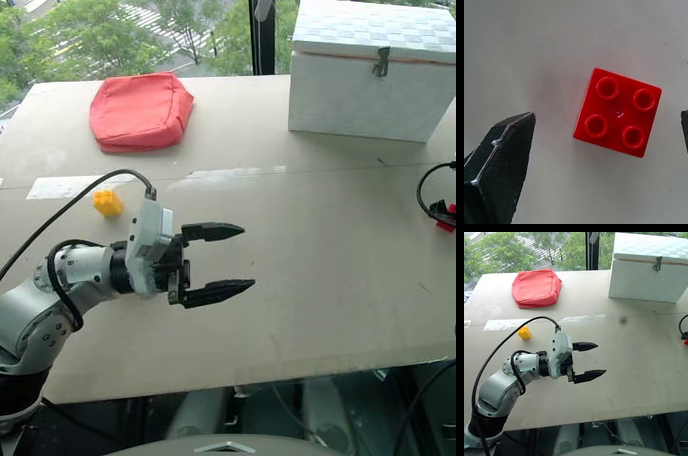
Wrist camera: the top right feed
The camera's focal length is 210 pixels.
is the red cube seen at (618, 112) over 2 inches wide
No.

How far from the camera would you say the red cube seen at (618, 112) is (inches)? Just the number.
3.9

